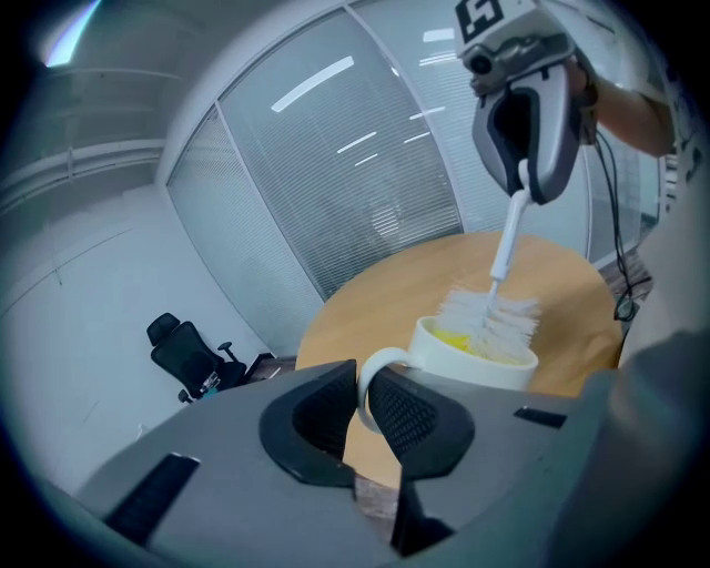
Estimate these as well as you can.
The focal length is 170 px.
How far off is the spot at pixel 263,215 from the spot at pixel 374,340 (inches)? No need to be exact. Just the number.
43
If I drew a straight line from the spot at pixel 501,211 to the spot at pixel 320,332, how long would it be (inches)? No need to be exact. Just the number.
44
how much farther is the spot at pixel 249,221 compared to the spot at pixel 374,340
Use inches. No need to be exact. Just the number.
25
